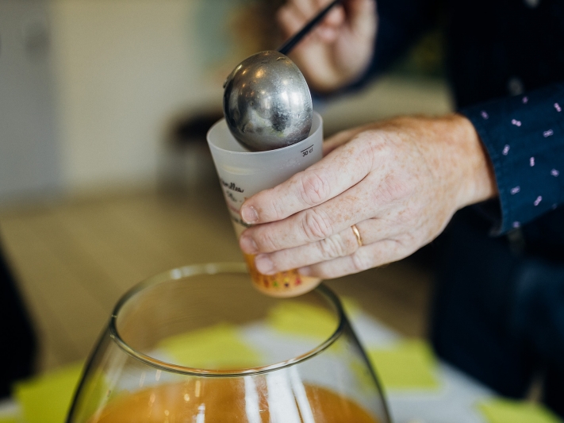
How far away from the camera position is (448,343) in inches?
46.3

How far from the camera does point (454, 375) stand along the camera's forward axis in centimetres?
81

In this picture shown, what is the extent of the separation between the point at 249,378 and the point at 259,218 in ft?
0.41

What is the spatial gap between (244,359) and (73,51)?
3711 mm

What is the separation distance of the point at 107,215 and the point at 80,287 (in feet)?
3.37

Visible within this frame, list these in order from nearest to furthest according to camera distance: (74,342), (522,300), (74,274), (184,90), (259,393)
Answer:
(259,393) < (522,300) < (74,342) < (74,274) < (184,90)

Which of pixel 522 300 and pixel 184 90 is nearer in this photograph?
pixel 522 300

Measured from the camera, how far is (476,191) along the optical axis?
1.97 ft

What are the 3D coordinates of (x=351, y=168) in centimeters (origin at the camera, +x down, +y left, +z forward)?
(-3, -6, 47)

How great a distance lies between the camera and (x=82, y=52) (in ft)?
13.1

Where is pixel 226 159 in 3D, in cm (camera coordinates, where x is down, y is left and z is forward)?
(-4, 4, 46)

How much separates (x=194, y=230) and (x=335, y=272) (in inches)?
127

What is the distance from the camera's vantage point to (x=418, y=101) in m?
3.41

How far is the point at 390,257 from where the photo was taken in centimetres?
54

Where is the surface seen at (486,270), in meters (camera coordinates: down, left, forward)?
(0.11, -0.37, 1.07)

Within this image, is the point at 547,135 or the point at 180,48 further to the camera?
the point at 180,48

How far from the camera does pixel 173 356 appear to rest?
67 cm

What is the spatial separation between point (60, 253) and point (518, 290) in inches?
113

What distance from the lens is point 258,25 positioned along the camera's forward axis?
446cm

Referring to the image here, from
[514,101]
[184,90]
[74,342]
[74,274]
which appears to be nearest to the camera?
[514,101]

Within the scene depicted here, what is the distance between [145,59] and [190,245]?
1621 mm

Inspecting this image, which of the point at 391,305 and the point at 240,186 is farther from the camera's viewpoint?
the point at 391,305

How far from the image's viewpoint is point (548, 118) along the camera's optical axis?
61 cm
